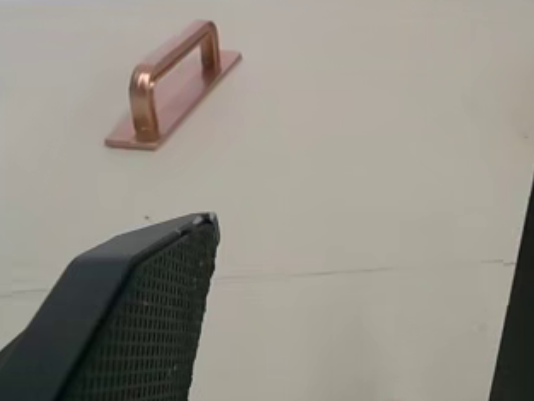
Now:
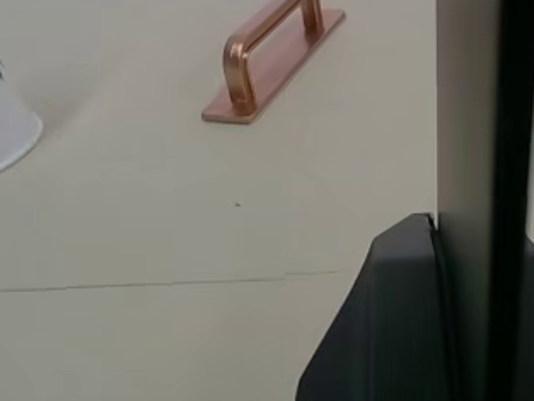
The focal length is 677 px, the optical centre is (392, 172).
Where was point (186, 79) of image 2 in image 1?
[83, 108]
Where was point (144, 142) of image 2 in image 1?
[44, 165]
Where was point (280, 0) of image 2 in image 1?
[183, 37]
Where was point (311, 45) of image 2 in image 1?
[208, 82]
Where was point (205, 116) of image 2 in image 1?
[108, 142]
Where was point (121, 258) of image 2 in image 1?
[33, 269]
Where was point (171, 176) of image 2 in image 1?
[77, 196]
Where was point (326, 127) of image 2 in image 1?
[231, 154]
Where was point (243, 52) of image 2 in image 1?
[149, 81]
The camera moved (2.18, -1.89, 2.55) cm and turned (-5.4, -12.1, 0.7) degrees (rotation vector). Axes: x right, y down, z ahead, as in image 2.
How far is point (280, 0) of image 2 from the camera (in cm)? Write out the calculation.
Match in image 1: (183, 37)
Lens distortion: small
Without the rotation = (183, 37) rotated by (5.4, 12.1, -0.7) degrees = (327, -22)
Disparity in x = 327 - 280 = 47 px
Pixels from centre = 327 - 392 = -65 px
Depth = (focal length * move right - pixels from centre * move ahead) / disparity = (677 * 2.18 - (-65) * 2.55) / 47 = (1475.86 - (-165.75)) / 47 = 1641.61 / 47 = 34.9 cm
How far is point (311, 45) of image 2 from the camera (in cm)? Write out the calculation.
Match in image 1: (208, 82)
Lens distortion: small
Without the rotation = (208, 82) rotated by (5.4, 12.1, -0.7) degrees = (352, 21)
Disparity in x = 352 - 311 = 41 px
Pixels from centre = 352 - 392 = -40 px
Depth = (focal length * move right - pixels from centre * move ahead) / disparity = (677 * 2.18 - (-40) * 2.55) / 41 = (1475.86 - (-102)) / 41 = 1577.86 / 41 = 38.5 cm
